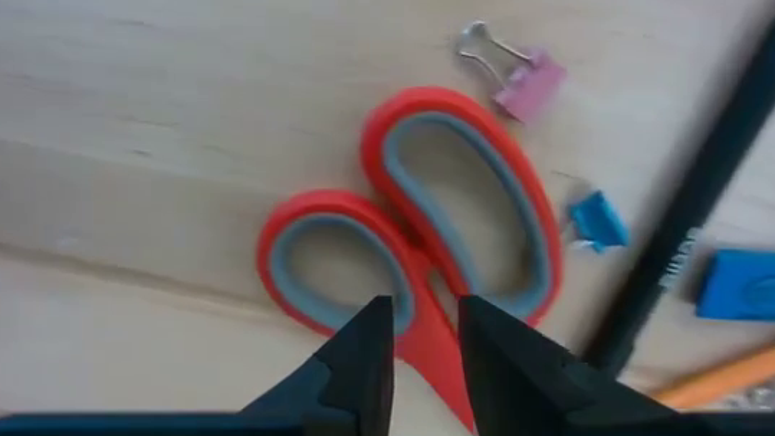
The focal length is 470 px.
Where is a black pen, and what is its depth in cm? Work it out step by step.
Location: (703, 218)
Endpoints: (695, 156), (731, 177)
Apparent span = √((731 - 695)² + (177 - 156)²) = 42 px
Actual span ≈ 1.1 cm
Depth = focal length × actual span / apparent span = 470 × 1.1 / 42 = 12.3 cm
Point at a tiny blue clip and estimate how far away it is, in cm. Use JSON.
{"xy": [597, 223], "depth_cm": 12.8}
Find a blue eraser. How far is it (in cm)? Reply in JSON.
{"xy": [771, 284], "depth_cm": 13.3}
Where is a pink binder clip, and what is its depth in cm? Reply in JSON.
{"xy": [516, 71], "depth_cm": 11.5}
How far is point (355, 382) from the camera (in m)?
0.07
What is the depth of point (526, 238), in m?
0.13
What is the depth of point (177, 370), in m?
0.14
